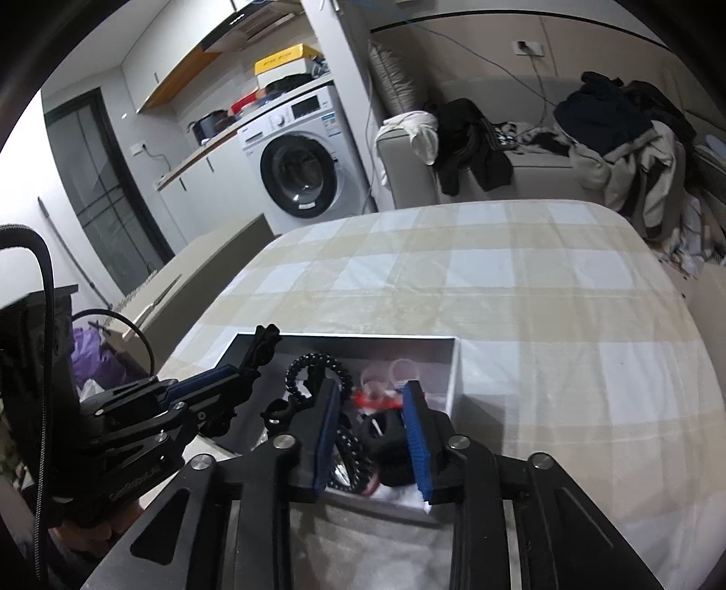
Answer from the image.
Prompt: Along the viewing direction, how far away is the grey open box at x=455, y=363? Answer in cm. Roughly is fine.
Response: 14 cm

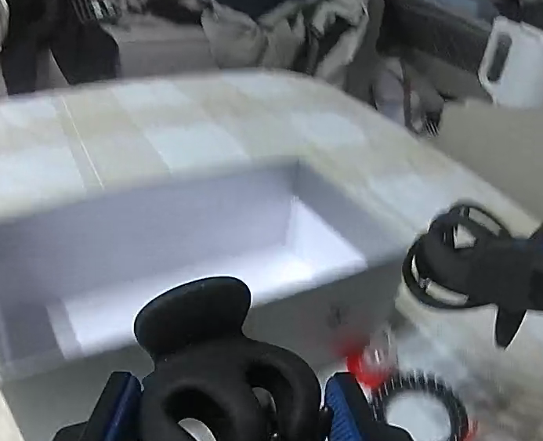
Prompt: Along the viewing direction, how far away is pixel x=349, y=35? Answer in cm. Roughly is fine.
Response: 138 cm

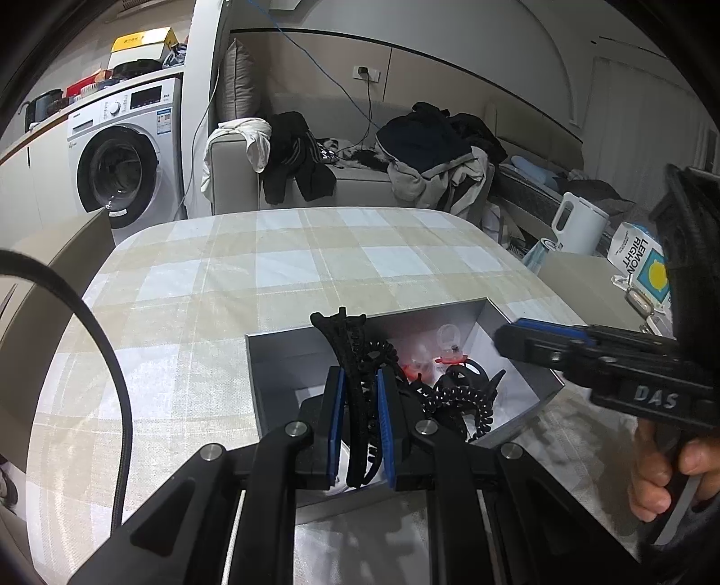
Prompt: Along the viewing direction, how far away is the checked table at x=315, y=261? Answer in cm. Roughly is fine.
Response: 33 cm

